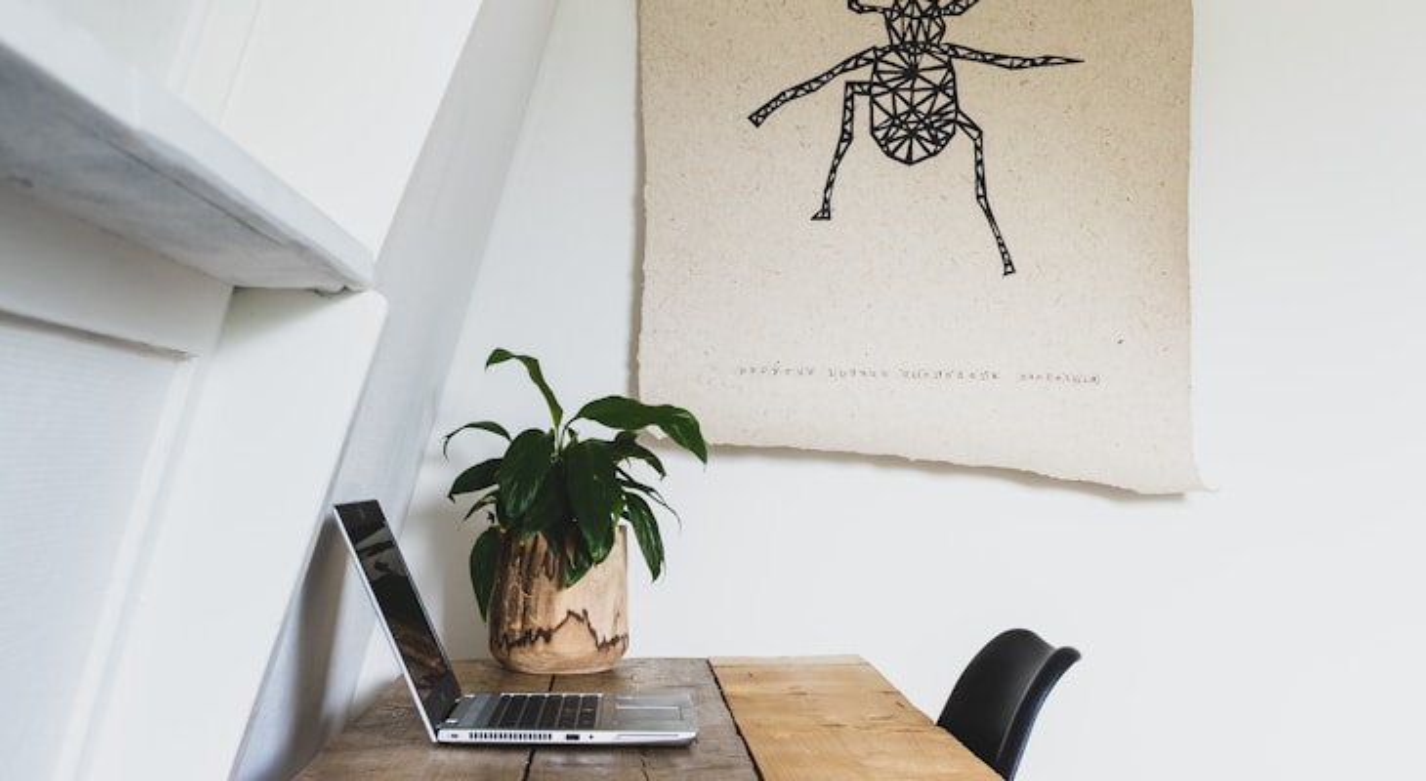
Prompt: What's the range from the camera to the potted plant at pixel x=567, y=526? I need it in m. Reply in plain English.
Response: The z-distance from the camera to the potted plant at pixel x=567, y=526 is 1.48 m.

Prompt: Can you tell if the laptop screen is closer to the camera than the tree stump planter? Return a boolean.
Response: True

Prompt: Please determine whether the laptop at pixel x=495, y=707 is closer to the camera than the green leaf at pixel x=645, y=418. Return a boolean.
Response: True

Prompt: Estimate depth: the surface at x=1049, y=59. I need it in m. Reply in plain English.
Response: From the viewpoint of this photo, the surface at x=1049, y=59 is 1.94 m away.

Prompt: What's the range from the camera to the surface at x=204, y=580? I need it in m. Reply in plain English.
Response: Seen from the camera, the surface at x=204, y=580 lies at a depth of 0.86 m.

